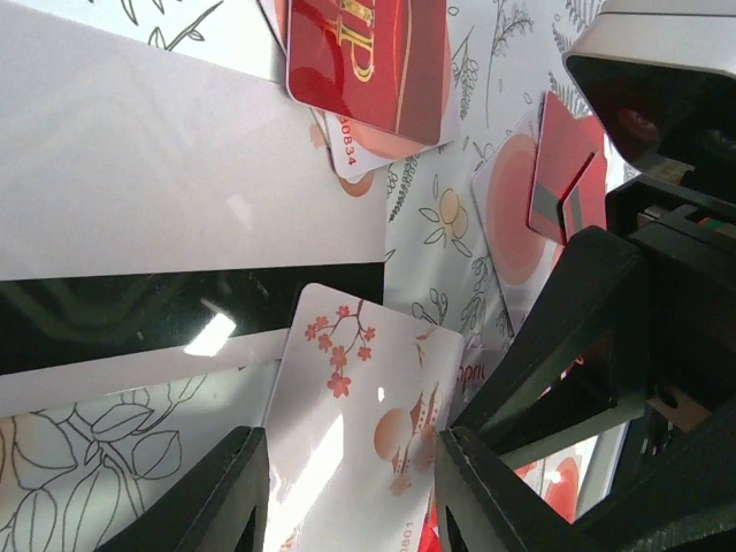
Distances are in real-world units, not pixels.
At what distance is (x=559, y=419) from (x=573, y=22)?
0.162 meters

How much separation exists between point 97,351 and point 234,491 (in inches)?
1.16

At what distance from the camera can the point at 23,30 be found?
0.205ft

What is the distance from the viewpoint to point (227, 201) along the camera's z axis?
8.8 centimetres

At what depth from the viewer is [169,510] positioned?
61 millimetres

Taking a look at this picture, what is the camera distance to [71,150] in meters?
0.068

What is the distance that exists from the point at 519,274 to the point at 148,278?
14.0 centimetres

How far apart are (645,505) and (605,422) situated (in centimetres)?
6.1

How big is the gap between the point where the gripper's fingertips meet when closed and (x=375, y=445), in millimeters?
32

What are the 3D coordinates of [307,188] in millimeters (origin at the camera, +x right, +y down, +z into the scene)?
(-13, -18, 103)

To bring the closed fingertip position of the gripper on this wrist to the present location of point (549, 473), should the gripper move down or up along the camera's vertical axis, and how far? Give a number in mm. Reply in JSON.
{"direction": "down", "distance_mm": 54}

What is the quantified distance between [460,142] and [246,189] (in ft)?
0.261

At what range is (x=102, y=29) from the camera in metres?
0.070

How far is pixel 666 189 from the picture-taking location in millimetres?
142

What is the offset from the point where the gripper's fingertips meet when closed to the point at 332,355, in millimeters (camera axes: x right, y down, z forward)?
(-5, -16, 16)

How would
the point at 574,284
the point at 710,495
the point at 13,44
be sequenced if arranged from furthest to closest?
the point at 574,284, the point at 710,495, the point at 13,44

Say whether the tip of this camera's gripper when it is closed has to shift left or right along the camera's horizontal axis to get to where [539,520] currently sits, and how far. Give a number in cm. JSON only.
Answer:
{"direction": "right", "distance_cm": 2.4}

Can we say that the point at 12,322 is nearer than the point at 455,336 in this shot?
Yes

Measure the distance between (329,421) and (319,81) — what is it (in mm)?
73

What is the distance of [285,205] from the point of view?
0.324 feet

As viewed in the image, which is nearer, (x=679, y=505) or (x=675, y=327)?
(x=679, y=505)

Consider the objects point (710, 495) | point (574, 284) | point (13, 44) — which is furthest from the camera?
point (574, 284)

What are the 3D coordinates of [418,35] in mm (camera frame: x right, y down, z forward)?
(12, -60, 125)

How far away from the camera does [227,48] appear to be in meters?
0.086

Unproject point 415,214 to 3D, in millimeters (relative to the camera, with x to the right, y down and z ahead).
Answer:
(13, -16, 134)

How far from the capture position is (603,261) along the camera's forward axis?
0.434 ft

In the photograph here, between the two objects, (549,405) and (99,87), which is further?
(549,405)
